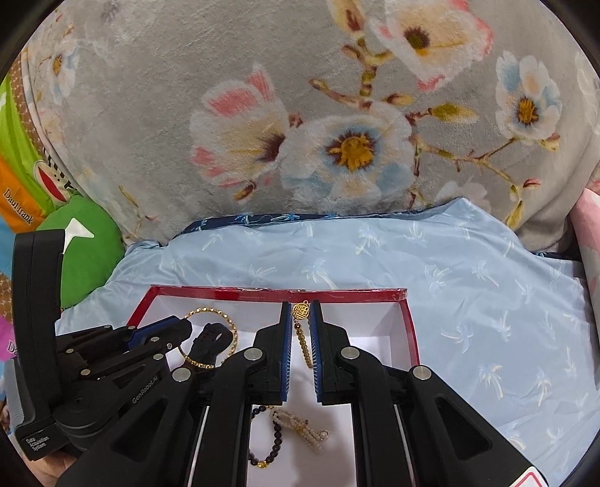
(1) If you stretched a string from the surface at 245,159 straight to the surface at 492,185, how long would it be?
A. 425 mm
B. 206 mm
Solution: A
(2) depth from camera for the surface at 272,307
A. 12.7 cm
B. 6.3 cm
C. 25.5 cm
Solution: C
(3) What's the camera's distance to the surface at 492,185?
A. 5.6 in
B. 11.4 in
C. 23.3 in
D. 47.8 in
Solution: B
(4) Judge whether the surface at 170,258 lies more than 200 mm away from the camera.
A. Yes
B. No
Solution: A
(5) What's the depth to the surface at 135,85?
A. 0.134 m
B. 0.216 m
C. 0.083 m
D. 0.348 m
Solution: B
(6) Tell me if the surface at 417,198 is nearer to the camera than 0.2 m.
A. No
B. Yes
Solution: A
